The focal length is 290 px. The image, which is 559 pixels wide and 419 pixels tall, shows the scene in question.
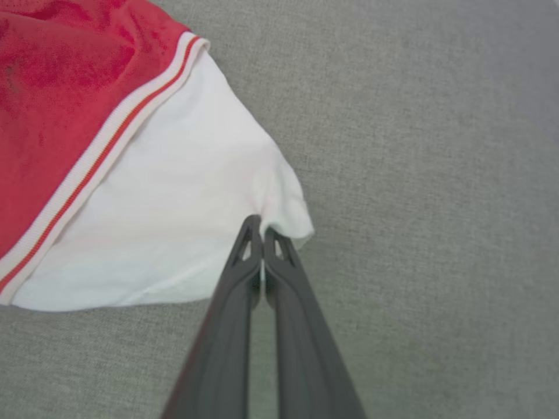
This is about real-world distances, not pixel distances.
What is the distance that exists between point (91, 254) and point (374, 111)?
171 mm

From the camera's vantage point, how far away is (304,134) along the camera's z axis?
0.531 feet

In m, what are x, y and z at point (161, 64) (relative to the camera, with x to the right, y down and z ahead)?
(-0.064, -0.078, 0.147)

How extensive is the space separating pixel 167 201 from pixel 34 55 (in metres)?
0.103

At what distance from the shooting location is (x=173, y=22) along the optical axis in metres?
0.153

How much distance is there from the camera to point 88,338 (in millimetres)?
126

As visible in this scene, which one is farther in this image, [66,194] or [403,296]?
[403,296]

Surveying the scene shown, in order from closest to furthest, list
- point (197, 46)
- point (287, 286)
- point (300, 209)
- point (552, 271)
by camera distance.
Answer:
1. point (287, 286)
2. point (300, 209)
3. point (197, 46)
4. point (552, 271)

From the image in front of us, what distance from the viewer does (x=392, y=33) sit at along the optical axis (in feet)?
0.623

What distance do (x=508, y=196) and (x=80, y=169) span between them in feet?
0.796

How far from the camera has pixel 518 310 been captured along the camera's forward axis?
16.6cm

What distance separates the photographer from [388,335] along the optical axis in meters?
0.149

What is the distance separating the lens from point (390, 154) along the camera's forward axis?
0.169 metres

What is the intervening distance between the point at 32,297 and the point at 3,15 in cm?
14.1

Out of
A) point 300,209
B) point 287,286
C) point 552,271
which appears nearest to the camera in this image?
point 287,286

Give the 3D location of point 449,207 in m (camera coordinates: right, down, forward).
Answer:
(0.098, -0.001, 0.169)

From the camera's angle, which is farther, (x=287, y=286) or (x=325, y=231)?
(x=325, y=231)

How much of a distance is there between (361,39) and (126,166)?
0.164 meters

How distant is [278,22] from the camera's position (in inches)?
6.91

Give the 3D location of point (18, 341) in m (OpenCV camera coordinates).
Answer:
(-0.123, 0.063, 0.121)

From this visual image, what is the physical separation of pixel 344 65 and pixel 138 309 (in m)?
0.180

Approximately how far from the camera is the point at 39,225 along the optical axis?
124 millimetres

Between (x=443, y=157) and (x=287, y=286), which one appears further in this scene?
(x=443, y=157)
